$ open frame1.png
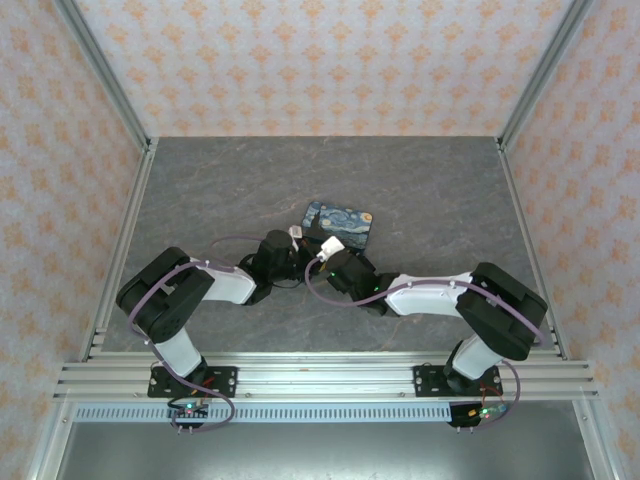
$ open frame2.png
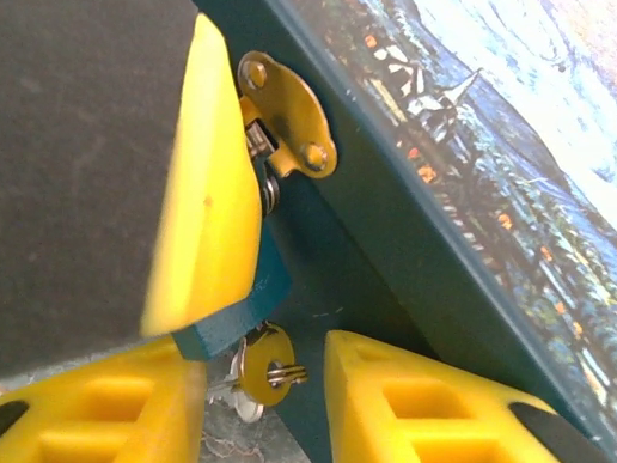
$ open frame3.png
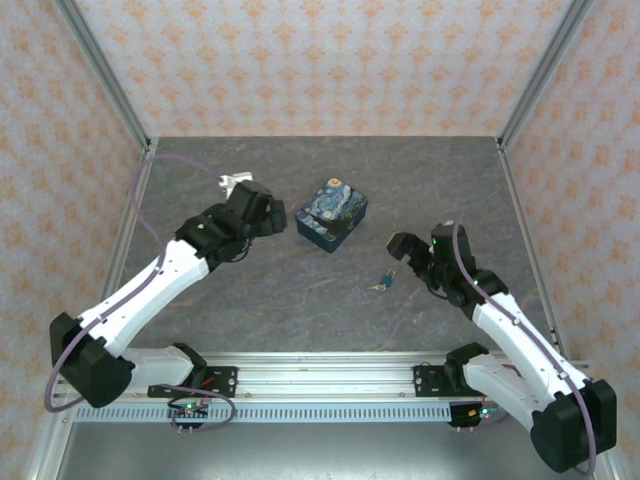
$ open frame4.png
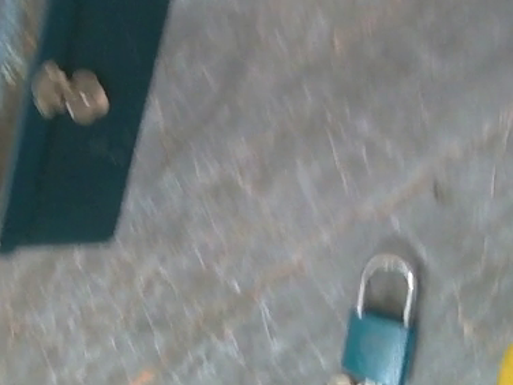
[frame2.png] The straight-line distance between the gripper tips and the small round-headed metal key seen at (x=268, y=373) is 0.6 cm.
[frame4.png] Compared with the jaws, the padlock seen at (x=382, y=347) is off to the right.
